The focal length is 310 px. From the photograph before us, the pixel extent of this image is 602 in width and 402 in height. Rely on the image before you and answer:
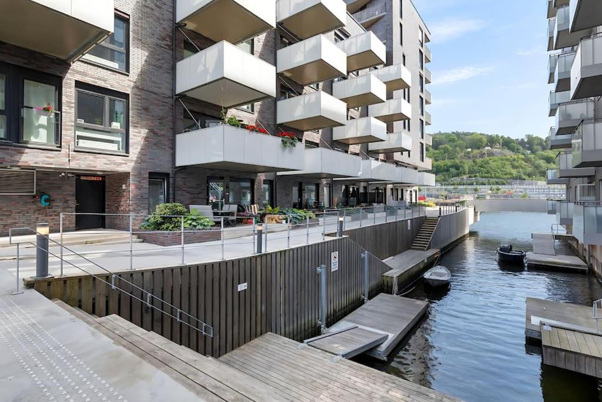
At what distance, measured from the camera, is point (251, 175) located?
16516mm

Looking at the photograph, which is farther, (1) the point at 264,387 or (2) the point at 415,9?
(2) the point at 415,9

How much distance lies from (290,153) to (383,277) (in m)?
7.71

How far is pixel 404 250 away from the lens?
72.2ft

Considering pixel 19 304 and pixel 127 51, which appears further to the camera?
pixel 127 51

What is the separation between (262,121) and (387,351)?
509 inches

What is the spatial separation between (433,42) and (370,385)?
5119cm

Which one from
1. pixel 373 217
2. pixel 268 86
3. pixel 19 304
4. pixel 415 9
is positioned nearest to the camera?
pixel 19 304

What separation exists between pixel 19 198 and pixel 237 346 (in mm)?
8023

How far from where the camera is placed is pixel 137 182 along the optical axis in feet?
38.0

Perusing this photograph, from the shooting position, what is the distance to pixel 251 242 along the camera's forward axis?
941 centimetres

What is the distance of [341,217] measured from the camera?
13.1m

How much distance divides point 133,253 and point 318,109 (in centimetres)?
1261

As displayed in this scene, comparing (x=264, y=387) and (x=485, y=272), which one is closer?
(x=264, y=387)

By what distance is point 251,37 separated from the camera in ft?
47.5

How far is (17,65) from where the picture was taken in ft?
29.0

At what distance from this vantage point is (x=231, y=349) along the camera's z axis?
754cm

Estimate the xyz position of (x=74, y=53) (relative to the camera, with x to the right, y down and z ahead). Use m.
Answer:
(-6.91, -4.49, 9.41)

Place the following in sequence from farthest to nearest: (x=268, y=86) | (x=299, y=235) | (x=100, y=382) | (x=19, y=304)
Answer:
(x=268, y=86) → (x=299, y=235) → (x=19, y=304) → (x=100, y=382)

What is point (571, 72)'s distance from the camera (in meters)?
12.8

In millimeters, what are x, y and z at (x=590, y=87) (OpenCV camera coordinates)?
(11182, -4359, 11891)

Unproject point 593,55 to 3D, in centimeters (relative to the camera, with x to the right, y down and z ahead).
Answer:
(1015, -506, 1069)

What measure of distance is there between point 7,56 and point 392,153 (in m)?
30.5
